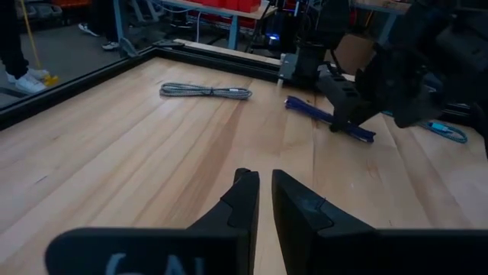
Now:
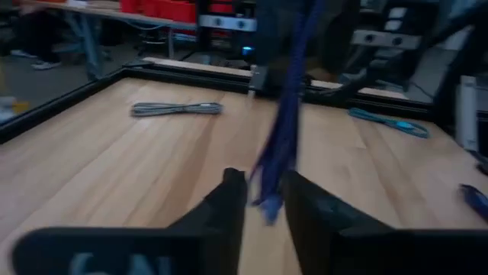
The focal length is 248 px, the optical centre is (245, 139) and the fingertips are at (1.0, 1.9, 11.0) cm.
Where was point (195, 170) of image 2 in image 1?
[221, 154]
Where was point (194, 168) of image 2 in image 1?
[220, 152]
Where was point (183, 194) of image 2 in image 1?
[208, 177]
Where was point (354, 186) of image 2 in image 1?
[381, 184]
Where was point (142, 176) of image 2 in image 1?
[170, 155]
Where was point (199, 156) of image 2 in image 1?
[226, 140]
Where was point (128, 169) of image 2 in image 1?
[156, 146]
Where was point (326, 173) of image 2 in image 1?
[352, 169]
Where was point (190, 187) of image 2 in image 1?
[215, 171]
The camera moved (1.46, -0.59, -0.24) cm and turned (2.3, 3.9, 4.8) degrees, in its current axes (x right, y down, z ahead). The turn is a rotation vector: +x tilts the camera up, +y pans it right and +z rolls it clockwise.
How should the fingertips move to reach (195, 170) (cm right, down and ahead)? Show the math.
In image 1: (221, 154)
Lens distortion: small, but the point shifts too little to triangulate reliably
Depth by eye ≈ 32.4 cm
Right of the camera = (x - centre x) * depth / focal length = (195 - 245) * 32.4 / 248 = -6.5 cm
Down from the camera = (y - centre y) * depth / focal length = (170 - 139) * 32.4 / 248 = 4.0 cm
From the fingertips = (right, down, depth) - fingertips = (-6.5, 4.0, 32.4) - (1.0, 1.9, 11.0) = (-7.5, 2.1, 21.4) cm
Would closing now pinch that exact spot? no
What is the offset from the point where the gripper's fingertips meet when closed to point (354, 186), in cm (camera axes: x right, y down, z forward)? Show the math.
In image 1: (381, 184)
Lens distortion: small, but the point shifts too little to triangulate reliably
Depth by eye ≈ 32.9 cm
Right of the camera = (x - centre x) * depth / focal length = (354 - 245) * 32.9 / 248 = 14.5 cm
Down from the camera = (y - centre y) * depth / focal length = (186 - 139) * 32.9 / 248 = 6.2 cm
From the fingertips = (right, down, depth) - fingertips = (14.5, 6.2, 32.9) - (1.0, 1.9, 11.0) = (13.5, 4.3, 21.9) cm
Would closing now pinch that exact spot? no
